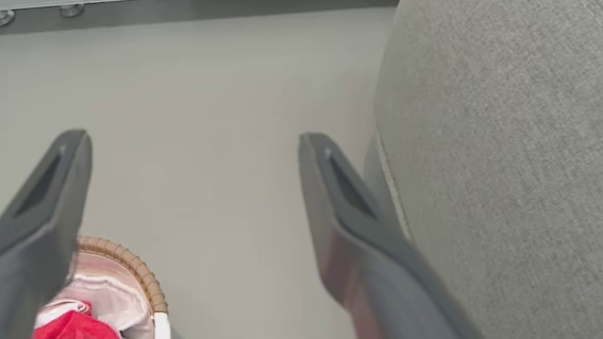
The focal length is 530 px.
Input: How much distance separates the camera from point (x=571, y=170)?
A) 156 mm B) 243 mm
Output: B)
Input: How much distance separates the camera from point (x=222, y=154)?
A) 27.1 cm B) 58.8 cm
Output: B)
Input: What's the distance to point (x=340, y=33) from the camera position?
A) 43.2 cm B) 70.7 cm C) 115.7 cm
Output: B)
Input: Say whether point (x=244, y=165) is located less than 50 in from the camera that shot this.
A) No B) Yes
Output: B)
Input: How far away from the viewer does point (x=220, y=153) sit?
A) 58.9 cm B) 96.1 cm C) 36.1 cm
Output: A)
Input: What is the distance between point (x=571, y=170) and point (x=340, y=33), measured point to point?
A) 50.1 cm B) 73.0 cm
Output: A)
